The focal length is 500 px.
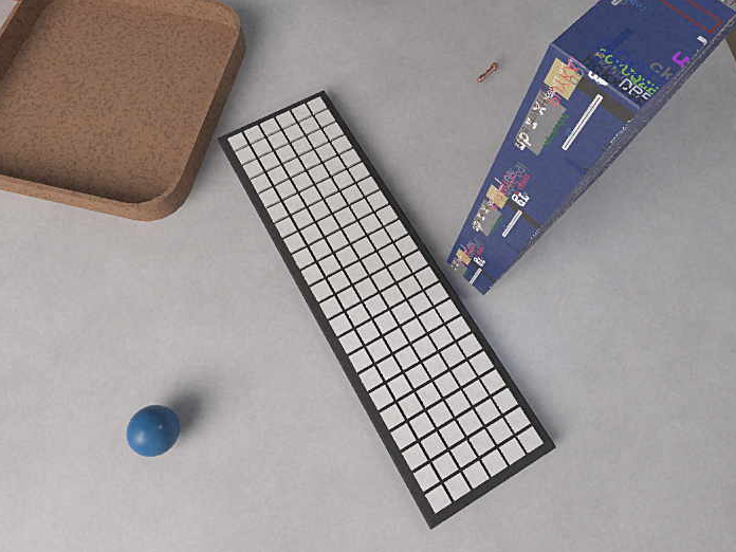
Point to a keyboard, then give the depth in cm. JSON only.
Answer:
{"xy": [386, 309], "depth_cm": 47.9}

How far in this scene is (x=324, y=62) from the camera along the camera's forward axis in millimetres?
586

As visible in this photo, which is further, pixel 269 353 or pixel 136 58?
pixel 136 58

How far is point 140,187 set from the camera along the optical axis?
0.527 m

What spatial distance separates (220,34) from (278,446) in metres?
0.473

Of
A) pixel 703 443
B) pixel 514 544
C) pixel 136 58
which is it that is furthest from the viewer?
pixel 136 58

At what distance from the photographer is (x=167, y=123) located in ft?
1.814

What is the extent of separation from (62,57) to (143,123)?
0.454 feet

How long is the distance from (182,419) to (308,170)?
0.270m

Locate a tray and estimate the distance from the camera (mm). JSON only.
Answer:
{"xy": [97, 96], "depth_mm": 562}

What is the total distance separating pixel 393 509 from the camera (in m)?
0.438

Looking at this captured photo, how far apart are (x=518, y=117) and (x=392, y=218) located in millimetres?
235

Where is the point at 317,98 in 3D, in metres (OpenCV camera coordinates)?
(-0.056, -0.195, 0.550)

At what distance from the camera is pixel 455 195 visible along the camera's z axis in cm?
53.4

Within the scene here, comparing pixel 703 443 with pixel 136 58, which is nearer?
pixel 703 443

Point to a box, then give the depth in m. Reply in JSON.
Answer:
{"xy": [606, 92], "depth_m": 0.226}

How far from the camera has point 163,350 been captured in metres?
0.477

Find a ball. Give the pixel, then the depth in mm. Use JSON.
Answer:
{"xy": [152, 430], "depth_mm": 415}

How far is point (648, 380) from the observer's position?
0.476 m

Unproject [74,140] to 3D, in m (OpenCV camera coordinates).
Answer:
(-0.320, -0.148, 0.544)

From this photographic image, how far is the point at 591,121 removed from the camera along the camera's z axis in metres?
0.244
